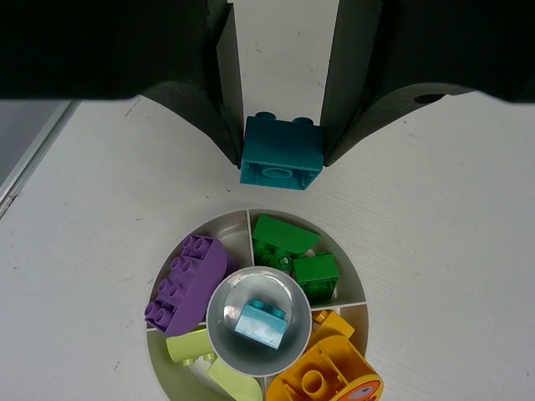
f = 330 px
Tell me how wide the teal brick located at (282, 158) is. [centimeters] 3.1 centimetres
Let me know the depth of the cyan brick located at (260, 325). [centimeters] 21.5 centimetres
